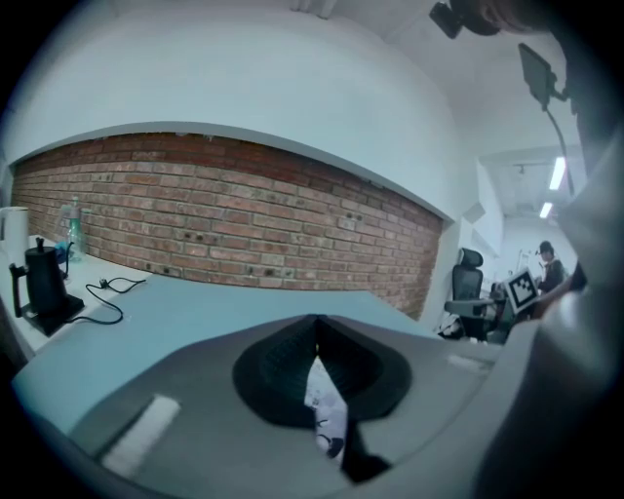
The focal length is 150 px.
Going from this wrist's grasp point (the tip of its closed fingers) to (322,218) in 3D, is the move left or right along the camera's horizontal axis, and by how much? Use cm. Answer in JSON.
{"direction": "right", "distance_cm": 3.7}

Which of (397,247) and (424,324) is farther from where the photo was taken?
(424,324)

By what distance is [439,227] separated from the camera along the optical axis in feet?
3.735

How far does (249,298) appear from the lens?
0.552 m

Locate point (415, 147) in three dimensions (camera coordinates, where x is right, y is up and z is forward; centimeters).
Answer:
(66.3, 63.3, 73.5)

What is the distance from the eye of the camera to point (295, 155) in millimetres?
643

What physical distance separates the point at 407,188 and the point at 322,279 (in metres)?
0.711

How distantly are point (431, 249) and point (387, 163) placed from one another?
939 millimetres

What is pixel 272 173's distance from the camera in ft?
2.039

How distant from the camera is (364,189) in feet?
2.608

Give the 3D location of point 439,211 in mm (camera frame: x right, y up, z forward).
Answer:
(970, 265, 917)

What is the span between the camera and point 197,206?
0.530 metres

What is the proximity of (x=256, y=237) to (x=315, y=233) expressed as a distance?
11.04 inches

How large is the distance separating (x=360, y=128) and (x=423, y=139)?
597 millimetres

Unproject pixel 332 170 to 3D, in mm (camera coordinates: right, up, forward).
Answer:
(103, 393, 716)

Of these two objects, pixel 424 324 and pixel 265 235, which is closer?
pixel 265 235

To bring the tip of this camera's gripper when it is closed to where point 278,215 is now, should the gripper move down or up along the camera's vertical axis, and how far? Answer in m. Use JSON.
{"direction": "up", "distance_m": 0.188}

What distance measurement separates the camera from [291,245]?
69.6cm

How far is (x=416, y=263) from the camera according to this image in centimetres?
106.1

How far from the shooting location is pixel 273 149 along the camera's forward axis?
0.605 m

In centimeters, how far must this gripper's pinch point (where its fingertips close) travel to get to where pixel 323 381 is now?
26.5

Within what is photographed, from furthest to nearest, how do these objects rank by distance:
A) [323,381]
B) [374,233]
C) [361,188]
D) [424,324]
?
[424,324]
[374,233]
[361,188]
[323,381]

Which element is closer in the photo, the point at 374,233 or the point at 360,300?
the point at 360,300

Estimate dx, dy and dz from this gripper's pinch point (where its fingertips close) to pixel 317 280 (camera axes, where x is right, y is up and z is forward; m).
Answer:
(0.014, -0.132, 0.656)

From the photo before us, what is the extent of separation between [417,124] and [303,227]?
3.598 ft

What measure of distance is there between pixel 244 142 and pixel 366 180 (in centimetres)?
67.2

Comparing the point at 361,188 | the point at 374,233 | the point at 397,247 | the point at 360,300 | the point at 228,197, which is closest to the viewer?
the point at 228,197
